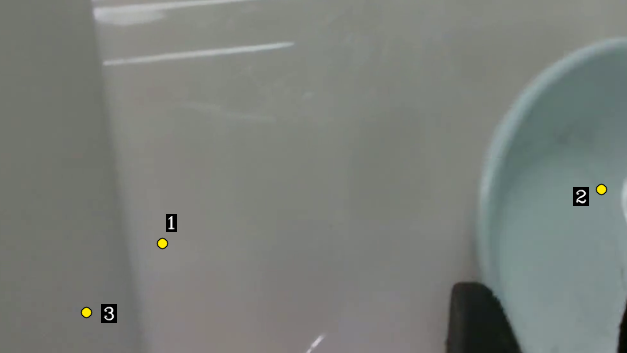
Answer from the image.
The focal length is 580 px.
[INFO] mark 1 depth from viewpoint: 0.199 meters
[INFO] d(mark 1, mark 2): 0.160 meters
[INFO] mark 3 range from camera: 0.193 meters
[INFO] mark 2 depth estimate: 0.213 meters
